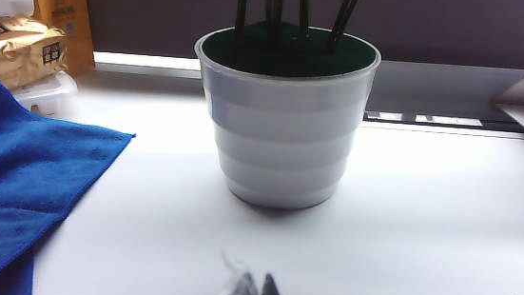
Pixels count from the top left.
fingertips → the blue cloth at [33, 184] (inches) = 14.5
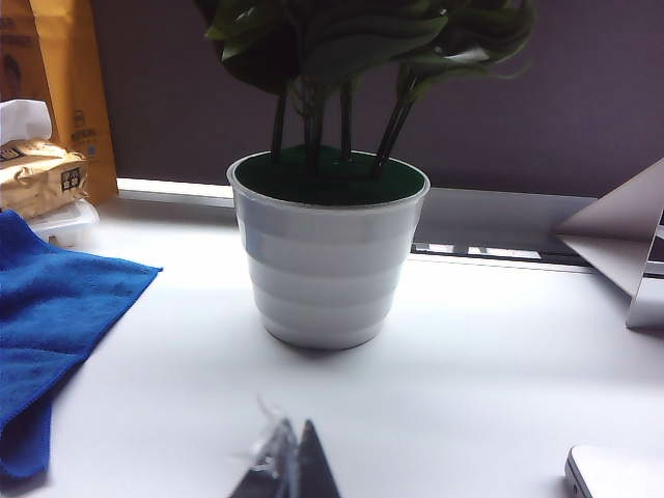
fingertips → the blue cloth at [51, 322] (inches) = 14.6
